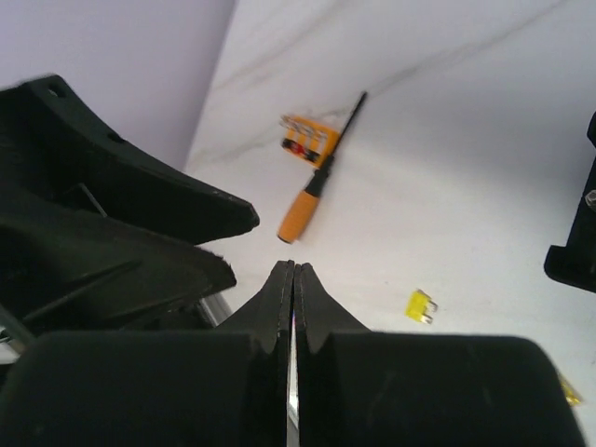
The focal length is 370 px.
Question: If only the right half of the picture were kept, would the yellow fuse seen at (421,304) be cropped out?
Answer: no

Question: Suppose the right side of the image were blacked out. Would the yellow fuse be hidden?
Answer: yes

